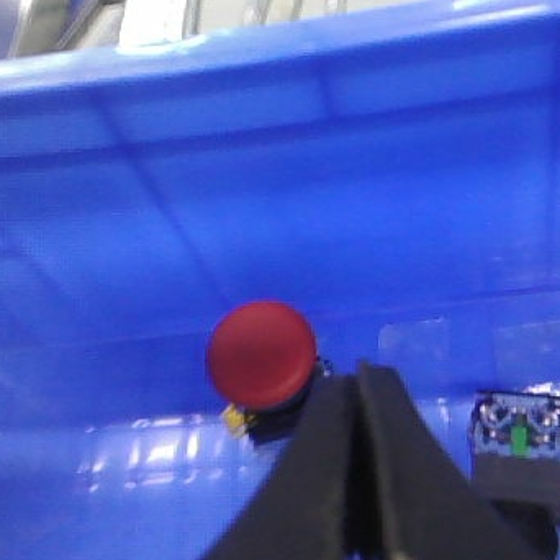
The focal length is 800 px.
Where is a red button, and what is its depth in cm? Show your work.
Location: (261, 357)
Edge pixels: (211, 380), (311, 330)
Span in the image = √((311 − 211)² + (380 − 330)²) = 112 px
True span ≈ 3.6 cm
Distance = focal length × true span / span in the image = 800 × 3.6 / 112 = 25.7 cm
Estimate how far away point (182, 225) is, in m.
0.290
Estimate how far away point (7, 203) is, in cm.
27.7
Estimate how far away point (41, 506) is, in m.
0.322
